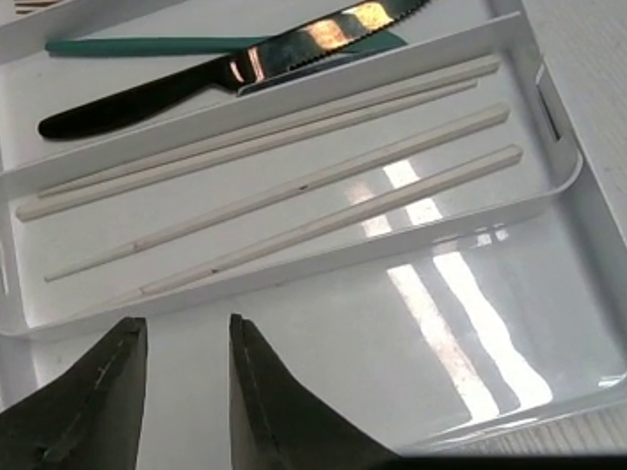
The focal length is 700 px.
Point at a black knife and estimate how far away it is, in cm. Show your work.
Location: (233, 71)
Endpoints: (52, 141), (430, 0)
Span in pixels = sqrt((430 - 52)**2 + (141 - 0)**2) = 403 px
Real span ~ 20.1 cm
Distance from the camera = focal length * real span / span in pixels = 700 * 20.1 / 403 = 34.9 cm
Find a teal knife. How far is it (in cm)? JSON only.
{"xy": [144, 47], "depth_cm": 36.0}
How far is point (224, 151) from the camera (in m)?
0.341
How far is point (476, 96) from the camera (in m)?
0.319
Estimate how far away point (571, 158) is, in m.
0.277
